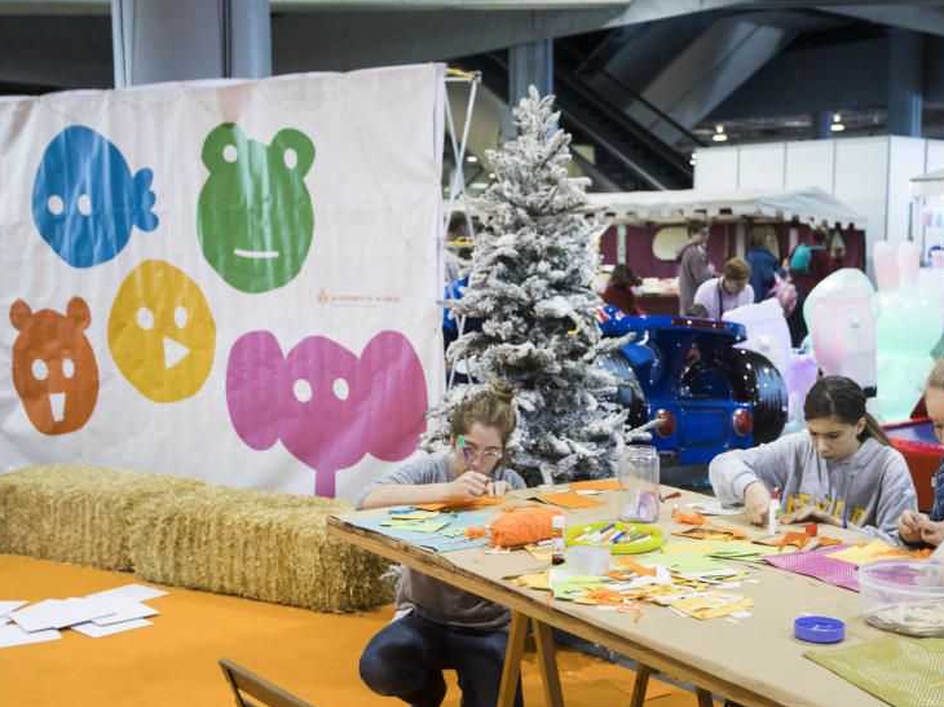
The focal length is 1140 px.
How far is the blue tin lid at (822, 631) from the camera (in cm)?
236.7
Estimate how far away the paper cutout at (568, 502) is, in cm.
386.0
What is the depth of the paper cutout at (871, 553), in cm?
304.7
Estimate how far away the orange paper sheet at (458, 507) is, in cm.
368.8
